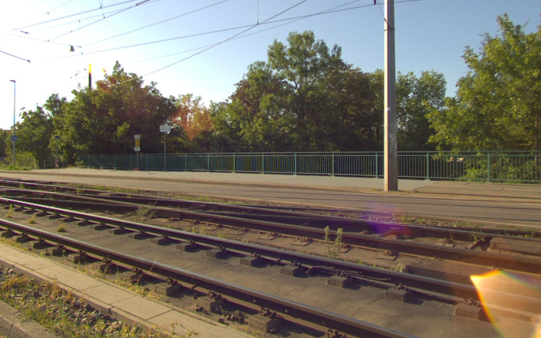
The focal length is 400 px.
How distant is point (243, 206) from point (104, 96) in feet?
95.1

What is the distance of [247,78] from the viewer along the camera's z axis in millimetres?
42226

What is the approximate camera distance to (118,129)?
108 ft

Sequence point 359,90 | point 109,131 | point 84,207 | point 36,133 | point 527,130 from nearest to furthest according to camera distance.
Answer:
point 84,207, point 527,130, point 109,131, point 359,90, point 36,133

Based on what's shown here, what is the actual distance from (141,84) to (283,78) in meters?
14.7

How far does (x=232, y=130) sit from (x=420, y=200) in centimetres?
3057

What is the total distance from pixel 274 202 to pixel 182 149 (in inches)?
1210

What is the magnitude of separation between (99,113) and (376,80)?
128ft

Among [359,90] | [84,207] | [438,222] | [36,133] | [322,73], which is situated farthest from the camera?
[36,133]

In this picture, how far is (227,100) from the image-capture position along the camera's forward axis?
47.3 metres

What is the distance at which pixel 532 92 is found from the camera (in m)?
16.7

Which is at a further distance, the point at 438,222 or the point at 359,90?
the point at 359,90

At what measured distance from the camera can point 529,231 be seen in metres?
6.93

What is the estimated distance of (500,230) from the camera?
23.1ft

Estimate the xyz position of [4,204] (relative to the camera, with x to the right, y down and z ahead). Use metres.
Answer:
(-7.59, 1.01, 10.82)

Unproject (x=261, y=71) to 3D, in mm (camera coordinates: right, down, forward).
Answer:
(-969, -10142, 42337)

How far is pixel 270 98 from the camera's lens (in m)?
39.8

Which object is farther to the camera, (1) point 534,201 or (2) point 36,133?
(2) point 36,133

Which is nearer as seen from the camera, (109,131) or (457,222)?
(457,222)

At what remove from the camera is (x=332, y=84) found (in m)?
46.9

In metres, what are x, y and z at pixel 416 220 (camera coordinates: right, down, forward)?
(2.83, 0.96, 8.07)

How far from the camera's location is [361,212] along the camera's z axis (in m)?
9.03

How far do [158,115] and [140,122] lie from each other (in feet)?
13.1
